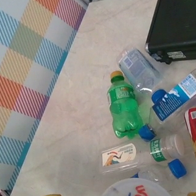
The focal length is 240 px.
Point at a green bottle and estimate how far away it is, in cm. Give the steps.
Pixel: (122, 104)
Edges: (109, 108), (137, 100)
Apparent size = √((137 - 109)² + (108 - 100)²) = 29 px
Physical size ≈ 6.0 cm
Distance from the camera = focal length · physical size / apparent size = 240 · 6.0 / 29 = 49.7 cm
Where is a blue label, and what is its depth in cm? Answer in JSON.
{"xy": [180, 91], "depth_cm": 40.8}
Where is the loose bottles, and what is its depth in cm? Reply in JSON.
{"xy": [171, 122], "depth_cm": 41.6}
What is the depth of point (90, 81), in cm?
66.9
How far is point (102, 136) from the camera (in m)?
0.571
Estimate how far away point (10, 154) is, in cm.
78.8
